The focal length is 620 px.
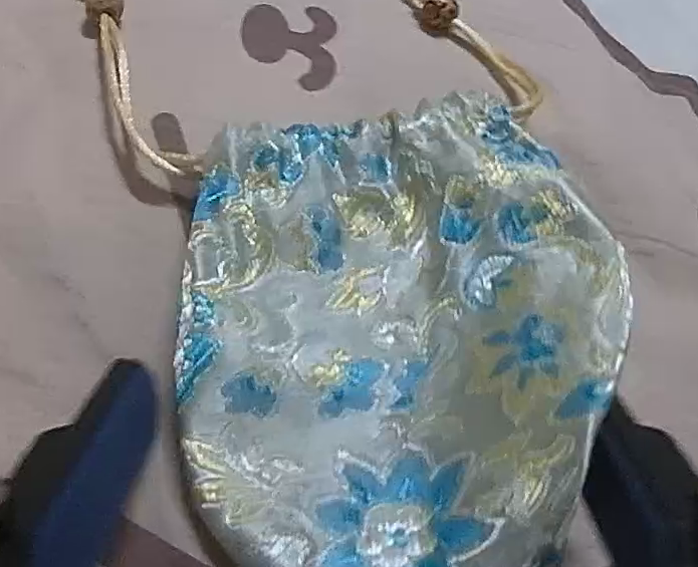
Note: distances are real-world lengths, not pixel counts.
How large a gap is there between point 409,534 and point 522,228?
55mm

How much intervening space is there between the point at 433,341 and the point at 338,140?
4.6 centimetres

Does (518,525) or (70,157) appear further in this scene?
(70,157)

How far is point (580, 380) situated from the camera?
91 millimetres

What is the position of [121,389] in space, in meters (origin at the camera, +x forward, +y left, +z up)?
(0.097, 0.038, -0.018)

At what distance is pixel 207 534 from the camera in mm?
105

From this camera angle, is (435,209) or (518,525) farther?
(435,209)

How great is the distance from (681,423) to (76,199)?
6.14 inches

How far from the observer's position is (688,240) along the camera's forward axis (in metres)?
0.169

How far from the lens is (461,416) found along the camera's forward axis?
0.097 meters

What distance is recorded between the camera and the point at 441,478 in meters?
0.095

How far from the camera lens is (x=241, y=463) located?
10.0cm

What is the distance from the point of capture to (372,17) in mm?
177

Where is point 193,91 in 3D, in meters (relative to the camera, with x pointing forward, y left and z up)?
(0.147, 0.040, 0.048)

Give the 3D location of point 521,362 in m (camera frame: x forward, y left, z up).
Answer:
(0.095, -0.027, -0.013)

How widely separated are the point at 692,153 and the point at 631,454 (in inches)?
5.89

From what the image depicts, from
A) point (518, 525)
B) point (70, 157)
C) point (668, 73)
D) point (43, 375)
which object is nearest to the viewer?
point (518, 525)

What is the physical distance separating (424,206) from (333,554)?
0.064 m

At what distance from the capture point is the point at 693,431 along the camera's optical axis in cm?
13.9

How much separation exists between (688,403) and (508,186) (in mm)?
86

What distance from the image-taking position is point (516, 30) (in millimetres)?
193

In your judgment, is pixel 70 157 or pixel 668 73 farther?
pixel 668 73

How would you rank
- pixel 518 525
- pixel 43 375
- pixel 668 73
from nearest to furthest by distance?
pixel 518 525 < pixel 43 375 < pixel 668 73
